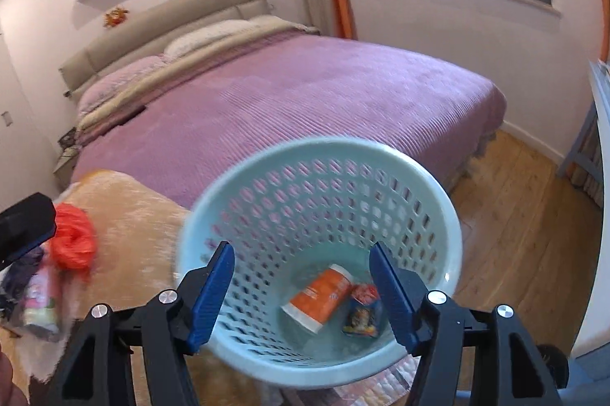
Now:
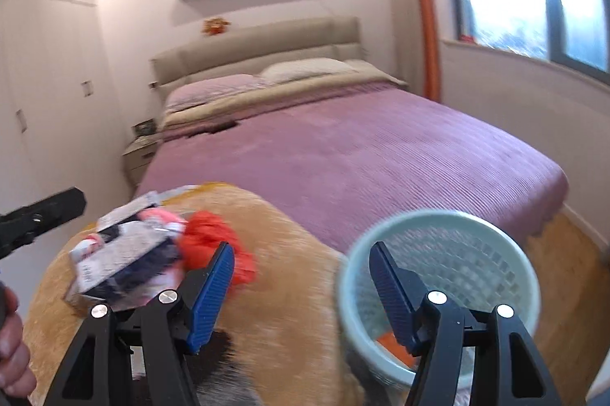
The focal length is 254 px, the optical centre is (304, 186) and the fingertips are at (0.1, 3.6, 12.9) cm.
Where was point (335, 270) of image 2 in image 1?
[177, 235]
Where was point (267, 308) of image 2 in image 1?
[110, 289]
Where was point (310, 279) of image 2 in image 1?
[144, 251]
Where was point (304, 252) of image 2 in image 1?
[144, 221]
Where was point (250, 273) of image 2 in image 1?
[87, 255]
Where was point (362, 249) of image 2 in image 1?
[216, 201]
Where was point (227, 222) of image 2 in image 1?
[87, 209]
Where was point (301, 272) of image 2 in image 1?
[137, 244]
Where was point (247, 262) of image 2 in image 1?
[85, 244]
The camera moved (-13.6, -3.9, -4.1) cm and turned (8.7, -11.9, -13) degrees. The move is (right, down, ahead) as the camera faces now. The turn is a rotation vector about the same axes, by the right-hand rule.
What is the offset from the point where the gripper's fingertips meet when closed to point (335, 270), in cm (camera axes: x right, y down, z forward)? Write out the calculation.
Match in image 1: (177, 235)
Lens distortion: too large to triangulate
Estimated depth ~ 29.4 cm
Right of the camera ~ 3.8 cm
Down from the camera ~ 10.2 cm
From the fingertips = (right, down, depth) - fingertips = (3.8, 10.2, 29.4) - (0.1, 3.6, 12.9) = (3.7, 6.6, 16.5) cm
Between the fingers? no
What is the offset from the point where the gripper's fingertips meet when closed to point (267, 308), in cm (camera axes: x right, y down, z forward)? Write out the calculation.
Match in image 1: (110, 289)
Lens distortion: too large to triangulate
Estimated depth ~ 24.7 cm
Right of the camera ~ -4.0 cm
Down from the camera ~ 13.0 cm
From the fingertips = (right, down, depth) - fingertips = (-4.0, 13.0, 24.7) - (0.1, 3.6, 12.9) = (-4.1, 9.4, 11.8) cm
Between the fingers? no
